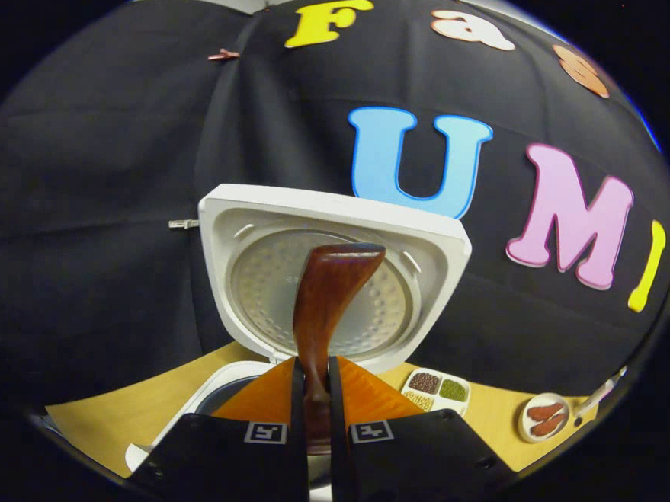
Prompt: Distance from camera to the open lid at (263, 279): does it exceed 50 cm? (Y/N)
Response: N

Prompt: Depth ordering question: the spoon handle at (325, 305) in front of pixel (221, 334) relative to the camera? (Y/N)
Response: Y

Prompt: How far would I have to move to get from the open lid at (263, 279) to the spoon handle at (325, 305) in a straight line? A rough figure will do.
Response: roughly 14 cm

